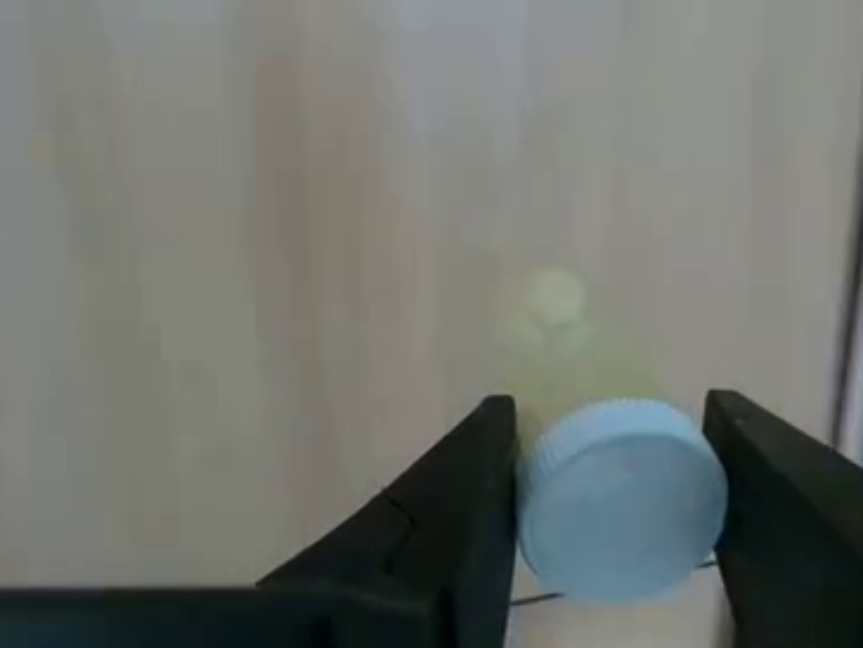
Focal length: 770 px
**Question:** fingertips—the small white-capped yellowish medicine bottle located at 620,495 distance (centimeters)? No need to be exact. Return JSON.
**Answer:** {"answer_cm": 2}

